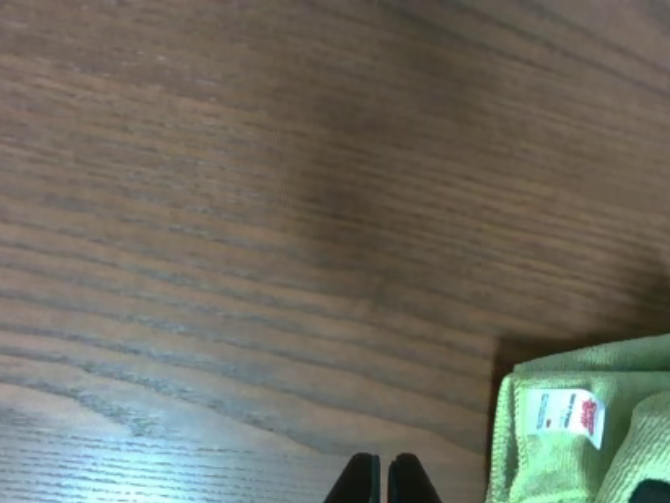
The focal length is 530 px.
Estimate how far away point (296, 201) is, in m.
0.229
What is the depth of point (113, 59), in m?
0.213
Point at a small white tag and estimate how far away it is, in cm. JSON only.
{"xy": [566, 409], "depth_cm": 23.0}
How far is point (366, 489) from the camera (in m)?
0.078
